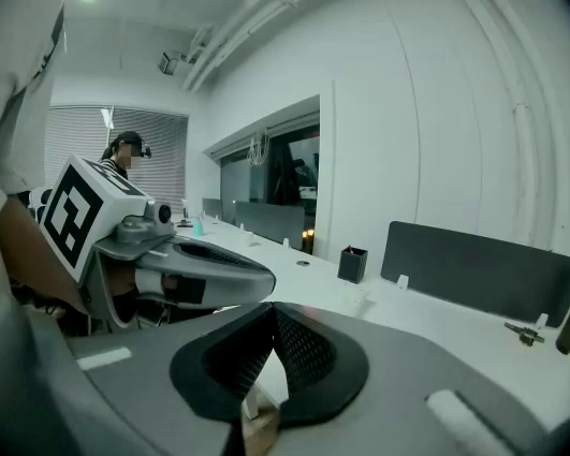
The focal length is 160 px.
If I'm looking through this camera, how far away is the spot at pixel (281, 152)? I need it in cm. 156.4 centimetres
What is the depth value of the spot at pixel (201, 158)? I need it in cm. 210.5 centimetres
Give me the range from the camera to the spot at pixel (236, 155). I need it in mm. 2020 millimetres
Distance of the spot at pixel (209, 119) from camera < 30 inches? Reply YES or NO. NO
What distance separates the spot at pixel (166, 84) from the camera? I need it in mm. 1390 millimetres
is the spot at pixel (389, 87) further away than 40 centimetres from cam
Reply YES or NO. YES
